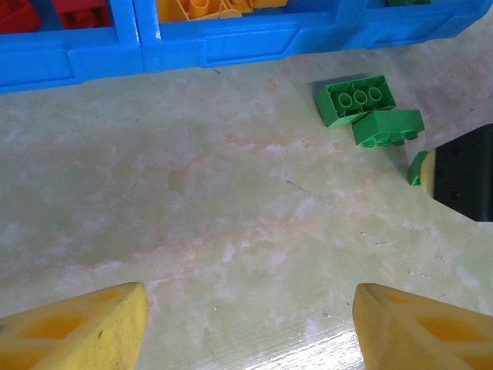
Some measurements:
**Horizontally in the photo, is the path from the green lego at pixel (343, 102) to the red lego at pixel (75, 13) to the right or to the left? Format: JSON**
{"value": "left"}

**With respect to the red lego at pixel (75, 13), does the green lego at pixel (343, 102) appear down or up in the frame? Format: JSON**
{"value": "down"}

